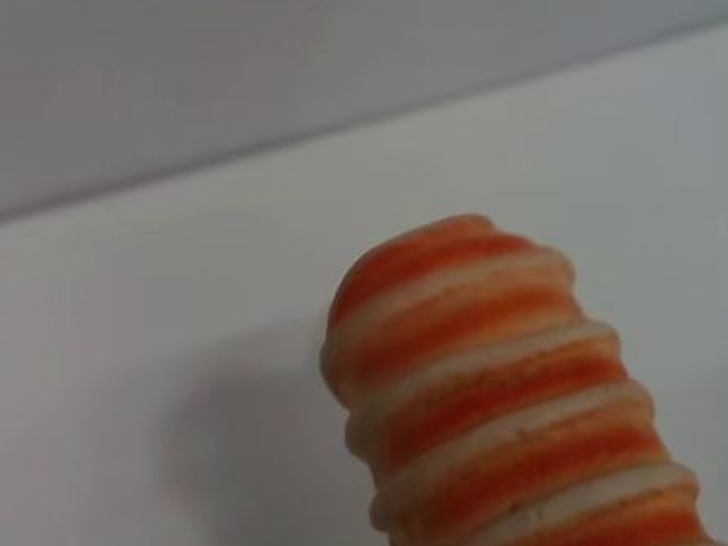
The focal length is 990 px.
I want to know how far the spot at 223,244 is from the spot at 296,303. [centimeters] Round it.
Approx. 3 centimeters.
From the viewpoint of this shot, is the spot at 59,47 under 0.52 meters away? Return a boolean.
True
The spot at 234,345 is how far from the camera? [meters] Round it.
Approx. 0.30 meters.
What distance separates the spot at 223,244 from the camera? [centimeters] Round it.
Approx. 32 centimeters.
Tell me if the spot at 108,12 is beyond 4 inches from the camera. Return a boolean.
True
